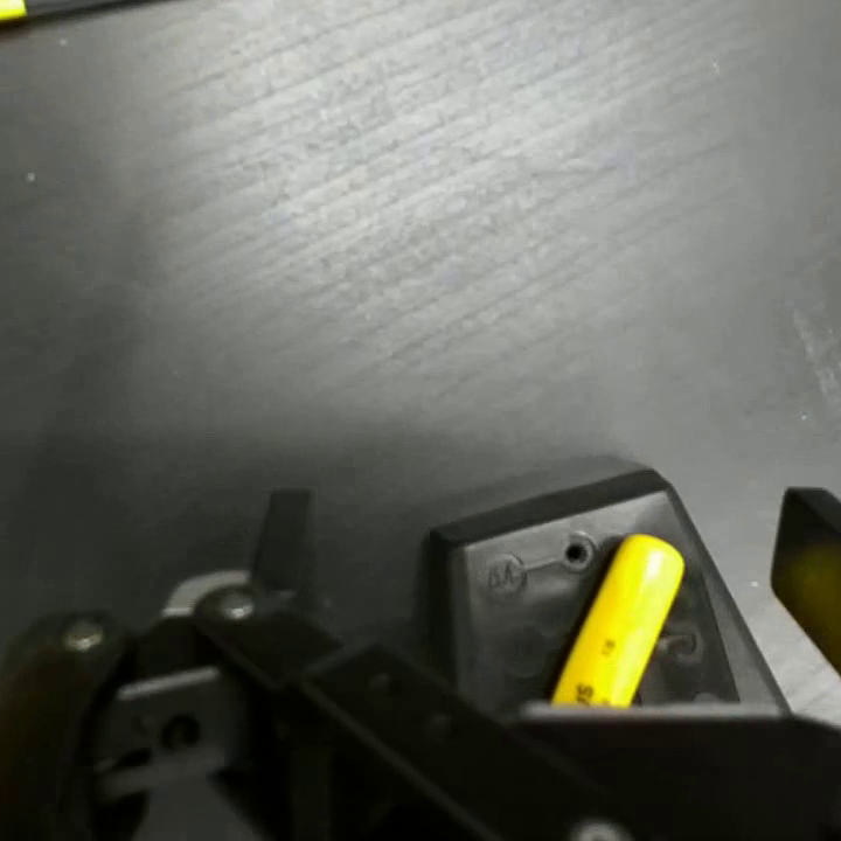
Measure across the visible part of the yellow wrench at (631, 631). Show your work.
Real size: about 1.5 cm
Opposite edges: (587, 612), (656, 642)
Apparent size = sqrt((656 - 587)^2 + (642 - 612)^2) = 75 px
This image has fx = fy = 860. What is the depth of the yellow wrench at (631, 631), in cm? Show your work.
Depth = focal length * real size / apparent size = 860 * 1.5 / 75 = 17.2 cm
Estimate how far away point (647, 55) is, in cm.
19.8
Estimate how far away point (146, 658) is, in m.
0.112
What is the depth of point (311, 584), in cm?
19.4
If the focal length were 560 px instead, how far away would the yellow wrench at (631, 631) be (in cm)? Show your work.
Depth = focal length * real size / apparent size = 560 * 1.5 / 75 = 11.2 cm
